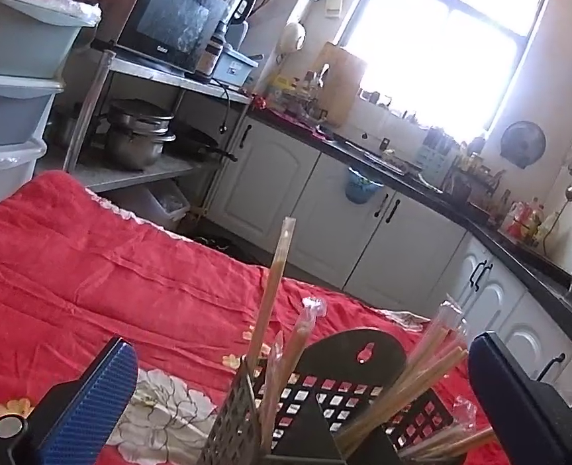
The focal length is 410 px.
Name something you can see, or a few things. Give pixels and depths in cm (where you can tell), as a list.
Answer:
- dark grey perforated utensil holder (316, 464): 21.3 cm
- black countertop (527, 253)

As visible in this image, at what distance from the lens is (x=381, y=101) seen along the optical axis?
7.897ft

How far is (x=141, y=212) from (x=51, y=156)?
49.2cm

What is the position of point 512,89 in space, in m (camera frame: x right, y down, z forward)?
(1.434, -0.916, 2.202)

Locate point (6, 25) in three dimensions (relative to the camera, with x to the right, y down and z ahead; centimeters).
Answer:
(-50.6, -37.2, 53.9)

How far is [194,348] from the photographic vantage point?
410mm

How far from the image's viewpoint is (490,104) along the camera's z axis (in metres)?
2.311

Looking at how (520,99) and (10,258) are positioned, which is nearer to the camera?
(10,258)

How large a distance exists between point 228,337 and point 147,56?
0.853 m

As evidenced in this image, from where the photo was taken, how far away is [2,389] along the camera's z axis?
24.0cm

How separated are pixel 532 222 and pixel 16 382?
91.40 inches

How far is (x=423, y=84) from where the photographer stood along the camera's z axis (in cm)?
237.9

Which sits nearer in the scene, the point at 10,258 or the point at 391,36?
the point at 10,258

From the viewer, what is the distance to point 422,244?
1955mm

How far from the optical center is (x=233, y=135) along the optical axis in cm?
200.5

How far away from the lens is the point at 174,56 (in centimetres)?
109.2

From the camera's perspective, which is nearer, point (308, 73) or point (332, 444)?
point (332, 444)

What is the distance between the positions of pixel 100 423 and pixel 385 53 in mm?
2683
